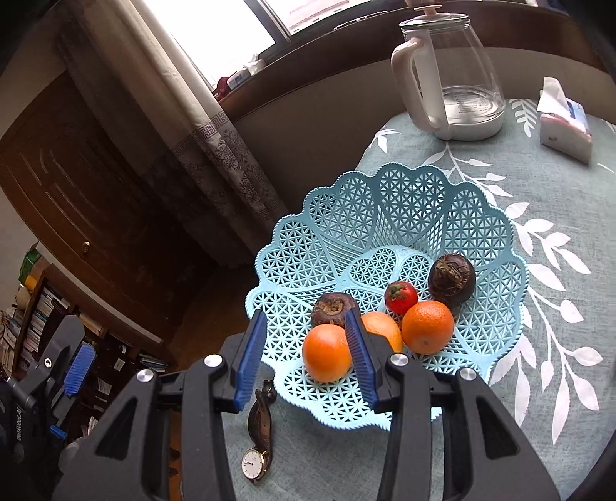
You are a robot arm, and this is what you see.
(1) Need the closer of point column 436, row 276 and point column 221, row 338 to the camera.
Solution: point column 436, row 276
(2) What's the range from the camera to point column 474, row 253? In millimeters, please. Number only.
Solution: 158
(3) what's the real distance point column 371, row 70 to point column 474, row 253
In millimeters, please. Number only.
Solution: 517
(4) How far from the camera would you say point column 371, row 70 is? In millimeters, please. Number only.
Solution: 428
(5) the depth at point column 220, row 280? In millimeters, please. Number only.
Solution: 1669
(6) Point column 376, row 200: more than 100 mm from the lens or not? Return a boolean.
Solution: True
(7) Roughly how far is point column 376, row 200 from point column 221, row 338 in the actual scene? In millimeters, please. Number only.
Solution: 1352
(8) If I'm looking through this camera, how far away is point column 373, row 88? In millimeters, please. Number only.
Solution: 468
